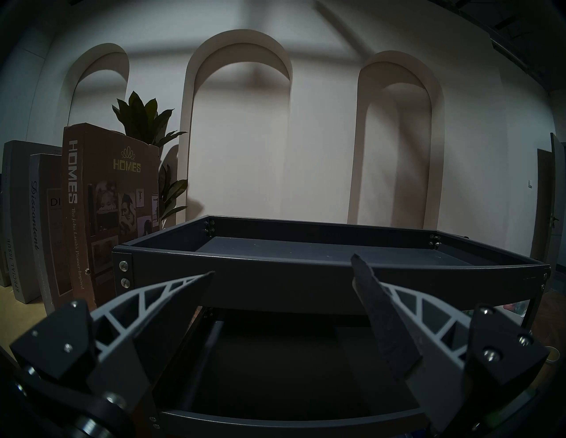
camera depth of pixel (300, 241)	569 mm
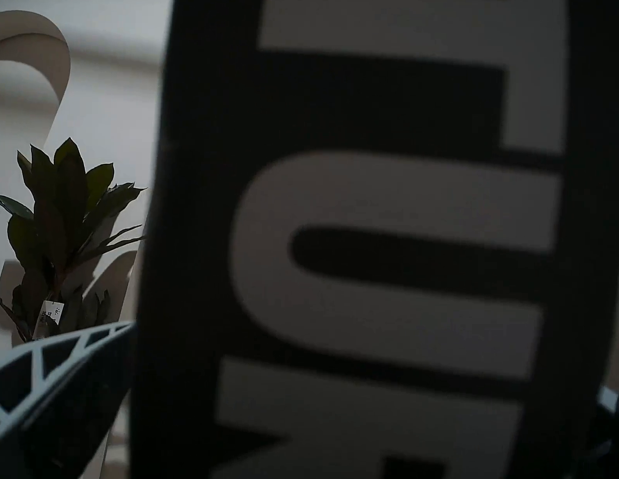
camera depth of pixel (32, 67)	1546 mm
